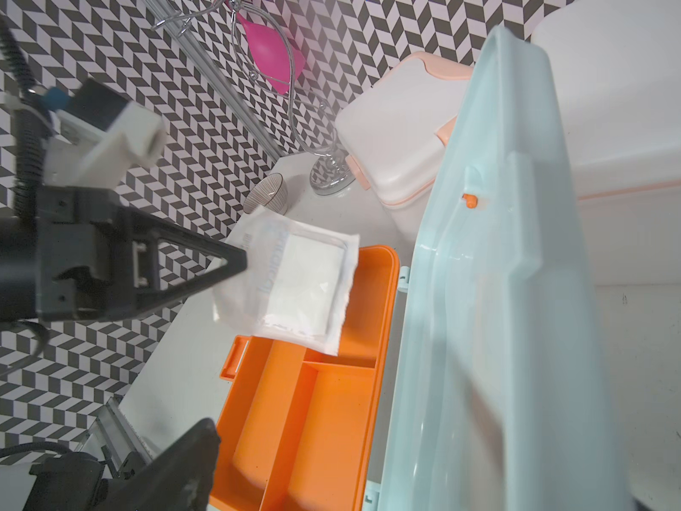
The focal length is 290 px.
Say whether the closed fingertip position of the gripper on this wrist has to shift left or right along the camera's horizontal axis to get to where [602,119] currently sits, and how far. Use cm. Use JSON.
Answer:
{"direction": "right", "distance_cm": 16.0}

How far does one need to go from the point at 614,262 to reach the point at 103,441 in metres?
0.795

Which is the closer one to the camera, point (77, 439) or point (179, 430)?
point (179, 430)

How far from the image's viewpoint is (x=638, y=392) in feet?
0.719

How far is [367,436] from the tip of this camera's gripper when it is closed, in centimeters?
11.9

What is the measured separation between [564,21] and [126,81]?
0.748m

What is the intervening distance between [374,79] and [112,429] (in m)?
0.808

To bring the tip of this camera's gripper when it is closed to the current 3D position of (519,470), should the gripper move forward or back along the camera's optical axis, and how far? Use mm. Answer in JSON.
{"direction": "back", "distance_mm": 49}

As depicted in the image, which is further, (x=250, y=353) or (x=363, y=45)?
(x=363, y=45)

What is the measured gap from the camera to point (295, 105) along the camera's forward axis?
28.51 inches

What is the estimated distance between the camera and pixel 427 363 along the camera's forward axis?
0.645 ft

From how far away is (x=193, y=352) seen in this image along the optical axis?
543mm

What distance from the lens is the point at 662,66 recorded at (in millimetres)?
175

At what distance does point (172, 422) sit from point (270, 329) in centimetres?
37.9

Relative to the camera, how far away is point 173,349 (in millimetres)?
580

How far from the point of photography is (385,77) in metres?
0.389

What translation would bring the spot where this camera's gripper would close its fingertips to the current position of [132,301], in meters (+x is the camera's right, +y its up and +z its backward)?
(-0.132, 0.027, -0.085)

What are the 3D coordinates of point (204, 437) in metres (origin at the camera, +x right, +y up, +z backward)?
(-0.043, -0.054, -0.088)

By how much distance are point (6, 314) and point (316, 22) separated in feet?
1.956

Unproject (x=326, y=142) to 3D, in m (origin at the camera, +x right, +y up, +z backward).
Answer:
(-0.035, 0.281, -0.778)

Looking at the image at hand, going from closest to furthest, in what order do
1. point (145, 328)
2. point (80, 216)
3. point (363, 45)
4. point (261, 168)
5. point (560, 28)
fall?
point (80, 216) → point (560, 28) → point (363, 45) → point (145, 328) → point (261, 168)

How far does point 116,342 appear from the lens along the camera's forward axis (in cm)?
61.7

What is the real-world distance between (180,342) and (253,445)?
16.08 inches

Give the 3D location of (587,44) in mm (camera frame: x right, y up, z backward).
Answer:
(185, 148, -218)

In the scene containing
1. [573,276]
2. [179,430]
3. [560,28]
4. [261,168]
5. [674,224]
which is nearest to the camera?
[573,276]

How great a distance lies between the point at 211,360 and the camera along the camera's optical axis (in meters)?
0.501
